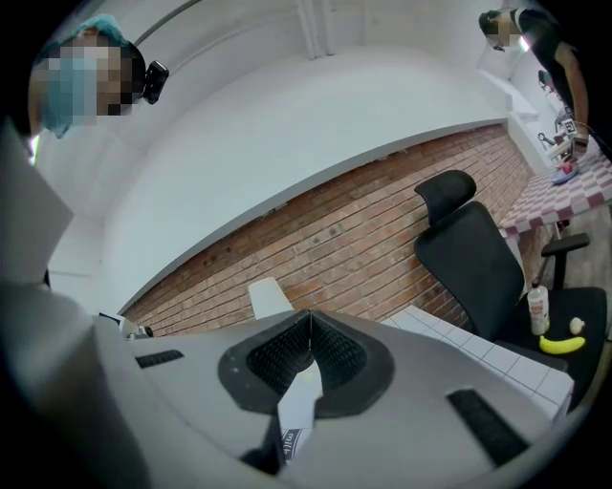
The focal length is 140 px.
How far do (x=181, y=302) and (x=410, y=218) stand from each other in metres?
1.460

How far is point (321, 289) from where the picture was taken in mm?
624

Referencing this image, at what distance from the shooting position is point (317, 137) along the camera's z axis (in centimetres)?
60.6

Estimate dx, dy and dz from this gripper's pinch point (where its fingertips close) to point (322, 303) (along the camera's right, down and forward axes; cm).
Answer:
(6.4, 22.4, 50.6)

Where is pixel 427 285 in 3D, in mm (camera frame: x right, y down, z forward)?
(546, 204, 545)

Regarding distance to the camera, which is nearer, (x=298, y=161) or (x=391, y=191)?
(x=298, y=161)

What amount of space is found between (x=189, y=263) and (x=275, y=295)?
2.292 feet

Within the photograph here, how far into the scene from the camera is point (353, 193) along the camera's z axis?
67.7cm

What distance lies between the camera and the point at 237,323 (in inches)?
25.83

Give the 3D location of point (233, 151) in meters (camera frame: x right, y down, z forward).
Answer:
(-0.420, -0.497, 0.668)

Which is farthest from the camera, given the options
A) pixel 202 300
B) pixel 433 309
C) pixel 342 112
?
pixel 202 300

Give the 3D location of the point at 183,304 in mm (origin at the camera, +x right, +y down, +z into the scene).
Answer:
(-847, 422, 737)

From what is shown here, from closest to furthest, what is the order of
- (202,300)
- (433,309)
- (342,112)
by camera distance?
(433,309), (342,112), (202,300)

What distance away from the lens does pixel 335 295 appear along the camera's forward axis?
2.003 ft

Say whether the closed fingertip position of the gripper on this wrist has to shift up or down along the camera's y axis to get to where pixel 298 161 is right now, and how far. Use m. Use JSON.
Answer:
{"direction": "up", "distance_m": 0.407}

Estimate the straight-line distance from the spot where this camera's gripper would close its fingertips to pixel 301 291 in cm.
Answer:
56.0

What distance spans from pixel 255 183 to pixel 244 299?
1.873 feet

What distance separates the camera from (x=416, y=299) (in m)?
0.545

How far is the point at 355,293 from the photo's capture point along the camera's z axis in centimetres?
59.8

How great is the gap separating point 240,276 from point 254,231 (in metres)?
0.247

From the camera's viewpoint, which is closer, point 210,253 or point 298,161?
point 298,161

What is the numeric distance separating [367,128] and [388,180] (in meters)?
0.285

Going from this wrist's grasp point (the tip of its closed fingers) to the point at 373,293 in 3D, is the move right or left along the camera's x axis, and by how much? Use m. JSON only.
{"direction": "right", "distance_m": 0.286}

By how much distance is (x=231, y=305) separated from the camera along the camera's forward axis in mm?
678

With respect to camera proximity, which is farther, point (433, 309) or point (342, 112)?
point (342, 112)

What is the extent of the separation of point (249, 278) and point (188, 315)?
56.4 cm

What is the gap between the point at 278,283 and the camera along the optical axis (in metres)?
0.660
